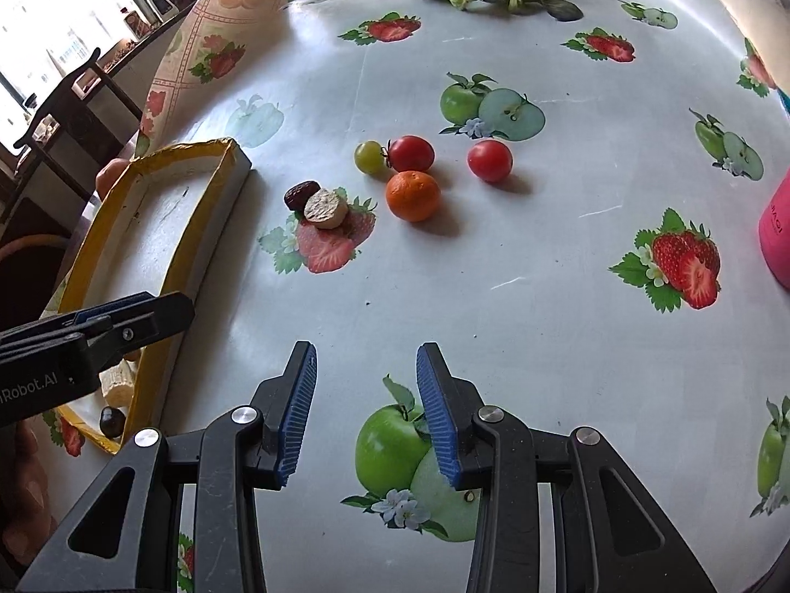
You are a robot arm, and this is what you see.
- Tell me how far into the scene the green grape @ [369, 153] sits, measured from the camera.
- 24.7 cm
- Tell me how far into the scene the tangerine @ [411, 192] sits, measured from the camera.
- 20.7 cm
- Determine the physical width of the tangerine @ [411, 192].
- 3.5 cm
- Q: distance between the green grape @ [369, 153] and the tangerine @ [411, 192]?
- 6.2 cm
